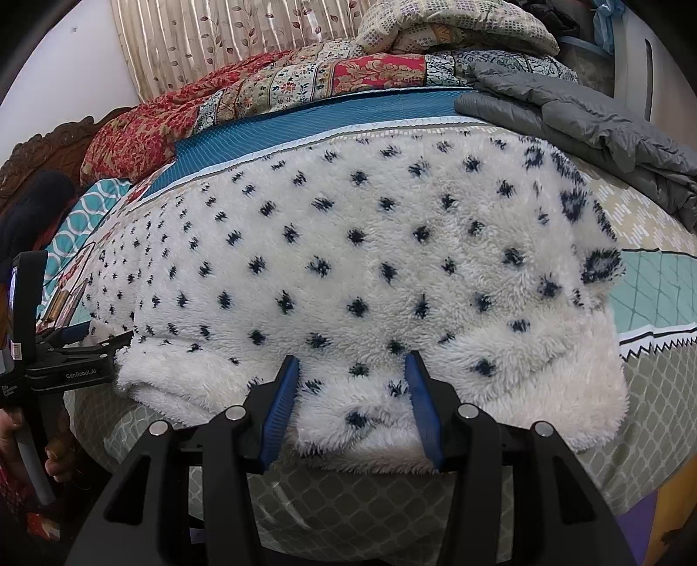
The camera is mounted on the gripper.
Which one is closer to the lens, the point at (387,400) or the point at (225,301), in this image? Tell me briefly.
The point at (387,400) is closest.

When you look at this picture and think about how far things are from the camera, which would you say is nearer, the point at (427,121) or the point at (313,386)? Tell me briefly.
Closer: the point at (313,386)

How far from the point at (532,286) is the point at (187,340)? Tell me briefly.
Straight line: 19.5 centimetres.

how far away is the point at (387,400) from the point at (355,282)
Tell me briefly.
Straight line: 5.6 centimetres.

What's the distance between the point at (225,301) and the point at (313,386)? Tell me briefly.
7.0 centimetres or so.

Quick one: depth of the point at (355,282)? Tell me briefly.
Somewhere near 12.7 centimetres.

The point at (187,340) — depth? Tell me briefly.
Maybe 14.4 centimetres.

